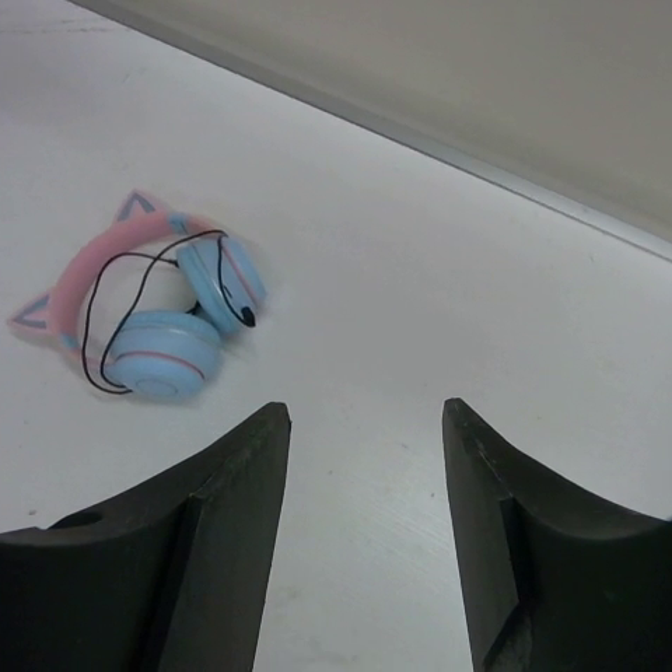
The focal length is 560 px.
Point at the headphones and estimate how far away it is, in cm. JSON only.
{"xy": [163, 353], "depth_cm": 42.6}
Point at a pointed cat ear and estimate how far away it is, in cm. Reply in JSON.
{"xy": [140, 202], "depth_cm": 56.3}
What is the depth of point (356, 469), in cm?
46.6
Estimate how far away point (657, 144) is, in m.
0.499
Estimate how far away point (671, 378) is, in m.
0.512
